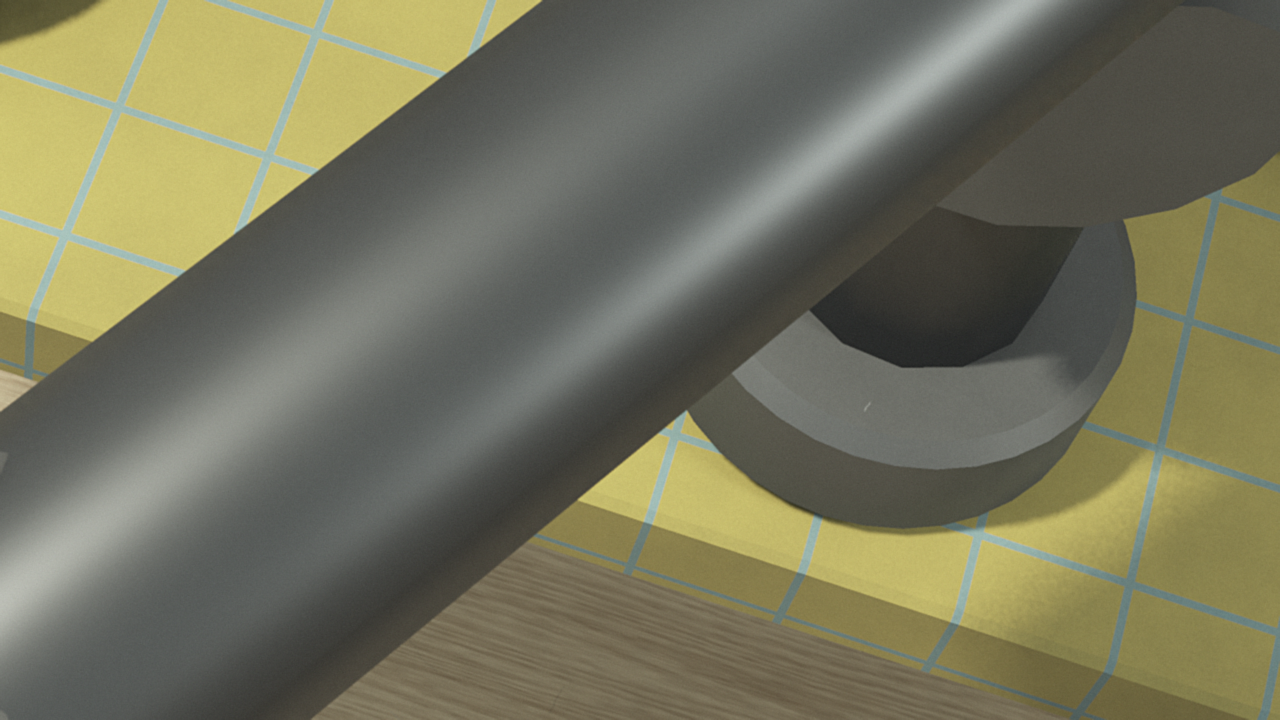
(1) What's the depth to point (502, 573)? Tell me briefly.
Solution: 136.7 centimetres, roughly.
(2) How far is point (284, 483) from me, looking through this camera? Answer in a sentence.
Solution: The camera is 41.8 centimetres from point (284, 483).
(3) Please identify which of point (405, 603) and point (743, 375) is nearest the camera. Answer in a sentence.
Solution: It looks like point (405, 603) is nearer.
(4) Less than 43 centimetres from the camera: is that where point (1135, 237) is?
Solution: No.
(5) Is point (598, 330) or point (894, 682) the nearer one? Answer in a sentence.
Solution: Point (598, 330) is closest.
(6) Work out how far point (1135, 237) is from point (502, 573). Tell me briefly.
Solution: Best guess: 65.1 centimetres.
